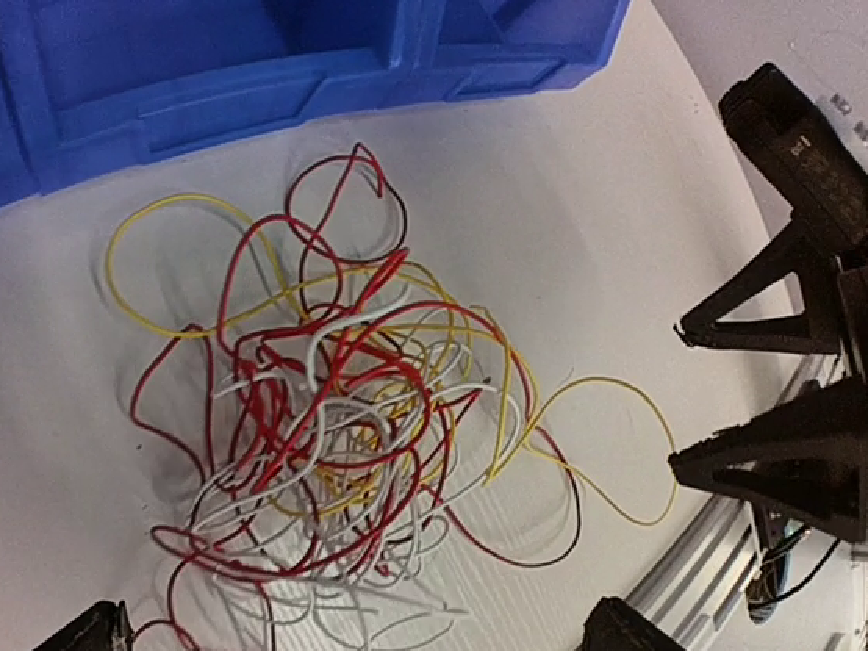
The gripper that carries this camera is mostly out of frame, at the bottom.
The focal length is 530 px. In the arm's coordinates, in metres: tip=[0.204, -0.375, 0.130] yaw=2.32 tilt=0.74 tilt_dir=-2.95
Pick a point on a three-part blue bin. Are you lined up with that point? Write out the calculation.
Three-part blue bin: pixel (7, 100)
Spot straight below the gripper: (225, 543)
Error right in the image ≈ -0.092 m
Error up in the image ≈ 0.133 m
Image right, in the arm's axes = (cos(yaw), sin(yaw)) = (cos(2.32), sin(2.32)) = (-0.681, 0.732)
Image up, in the arm's axes = (-sin(yaw), cos(yaw)) = (-0.732, -0.681)
Move = error right * image right + error up * image up = -0.092 * (-0.681, 0.732) + 0.133 * (-0.732, -0.681) = (-0.035, -0.158) m
Goal = tip + move = (0.204, -0.375) + (-0.035, -0.158) = (0.169, -0.533) m
Length of the move = sqrt((-0.035)^2 + (-0.158)^2) = 0.162 m
Lined up (within 0.02 m)? 0.162 >= 0.02, so no
